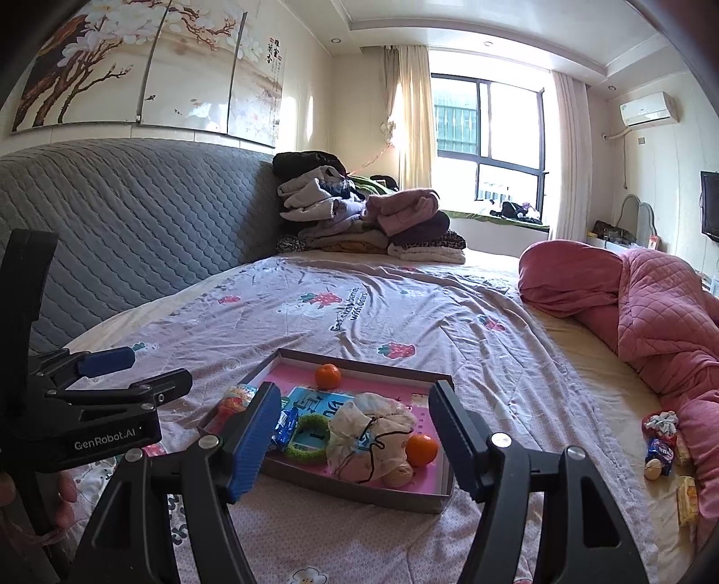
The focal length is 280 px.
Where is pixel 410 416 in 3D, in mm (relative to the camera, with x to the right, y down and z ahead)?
(56, 106, 270)

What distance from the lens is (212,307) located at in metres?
0.673

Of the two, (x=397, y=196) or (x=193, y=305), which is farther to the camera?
(x=397, y=196)

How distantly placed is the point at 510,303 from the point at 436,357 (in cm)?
35.0

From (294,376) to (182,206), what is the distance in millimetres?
832

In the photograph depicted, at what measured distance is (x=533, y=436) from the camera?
0.993ft

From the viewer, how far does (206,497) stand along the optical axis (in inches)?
1.99

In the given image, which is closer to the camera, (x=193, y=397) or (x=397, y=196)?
(x=193, y=397)

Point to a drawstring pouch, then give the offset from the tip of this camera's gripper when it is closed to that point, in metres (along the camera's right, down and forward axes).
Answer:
(373, 434), offset (0.015, 0.076, 0.113)

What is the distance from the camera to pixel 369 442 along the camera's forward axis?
0.245m

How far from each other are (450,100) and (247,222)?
3.219 m

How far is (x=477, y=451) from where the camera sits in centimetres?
7.0

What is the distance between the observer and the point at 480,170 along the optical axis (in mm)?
2896

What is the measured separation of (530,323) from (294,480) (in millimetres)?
626

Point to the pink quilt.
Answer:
[652, 306]

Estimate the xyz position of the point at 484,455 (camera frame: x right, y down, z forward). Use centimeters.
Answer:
(3.8, 4.2, 6.9)

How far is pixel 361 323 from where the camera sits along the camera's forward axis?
632mm

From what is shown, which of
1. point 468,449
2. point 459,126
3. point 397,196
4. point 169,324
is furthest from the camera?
point 459,126

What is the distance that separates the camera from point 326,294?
0.771 meters

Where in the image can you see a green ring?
[309,438]
